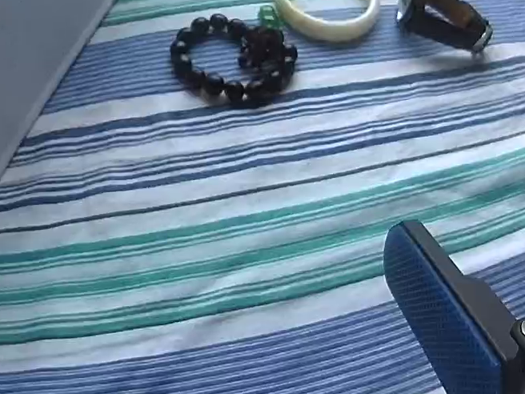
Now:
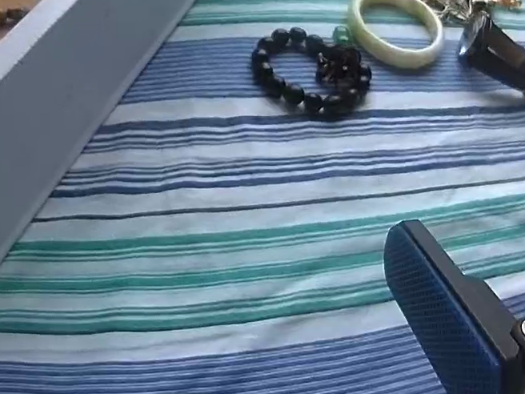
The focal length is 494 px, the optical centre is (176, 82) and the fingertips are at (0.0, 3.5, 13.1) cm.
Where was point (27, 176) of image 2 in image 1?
out of view
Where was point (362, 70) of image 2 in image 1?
[287, 50]
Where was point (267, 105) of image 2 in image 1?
[188, 98]
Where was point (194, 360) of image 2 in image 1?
[120, 363]
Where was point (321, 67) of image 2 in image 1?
[243, 52]
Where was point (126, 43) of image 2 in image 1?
[40, 51]
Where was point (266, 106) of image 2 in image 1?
[187, 100]
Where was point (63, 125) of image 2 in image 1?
out of view
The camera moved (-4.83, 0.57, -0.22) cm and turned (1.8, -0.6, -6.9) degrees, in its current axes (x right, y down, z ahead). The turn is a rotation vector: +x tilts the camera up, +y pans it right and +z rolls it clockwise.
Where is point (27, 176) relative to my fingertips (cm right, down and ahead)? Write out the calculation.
In image 1: out of view, so can't triangulate
Estimated depth ~ 23.3 cm
Right of the camera ~ -7.3 cm
Down from the camera ~ 4.6 cm
From the fingertips = (right, down, depth) - fingertips = (-7.3, 4.6, 23.3) - (0.0, 3.5, 13.1) = (-7.3, 1.1, 10.2) cm
Between the fingers? no
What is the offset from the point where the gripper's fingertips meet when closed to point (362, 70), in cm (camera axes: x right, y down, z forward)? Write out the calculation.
In image 1: (287, 50)
Lens distortion: too large to triangulate
Estimated depth ~ 31.1 cm
Right of the camera ~ 12.4 cm
Down from the camera ~ -0.8 cm
From the fingertips = (right, down, depth) - fingertips = (12.4, -0.8, 31.1) - (0.0, 3.5, 13.1) = (12.4, -4.3, 18.0) cm
Between the fingers? no
